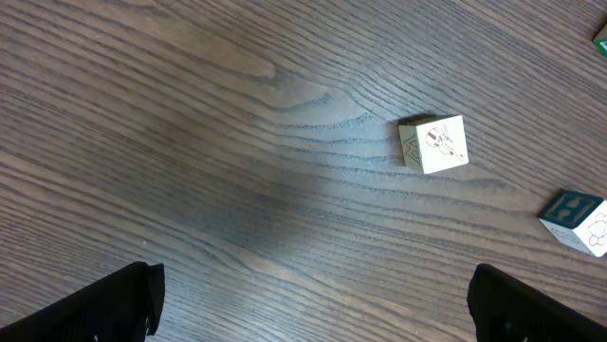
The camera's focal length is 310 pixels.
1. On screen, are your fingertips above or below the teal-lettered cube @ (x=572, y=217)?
below
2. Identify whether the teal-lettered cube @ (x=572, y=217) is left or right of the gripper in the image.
right
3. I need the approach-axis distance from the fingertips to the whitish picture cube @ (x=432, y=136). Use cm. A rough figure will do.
around 11 cm
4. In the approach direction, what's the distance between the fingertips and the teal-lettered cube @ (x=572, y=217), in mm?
around 109 mm
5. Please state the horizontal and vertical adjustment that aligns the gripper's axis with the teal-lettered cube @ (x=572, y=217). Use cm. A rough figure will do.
right: 19 cm / down: 5 cm
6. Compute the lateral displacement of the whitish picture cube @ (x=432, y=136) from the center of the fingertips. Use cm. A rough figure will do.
right: 8 cm
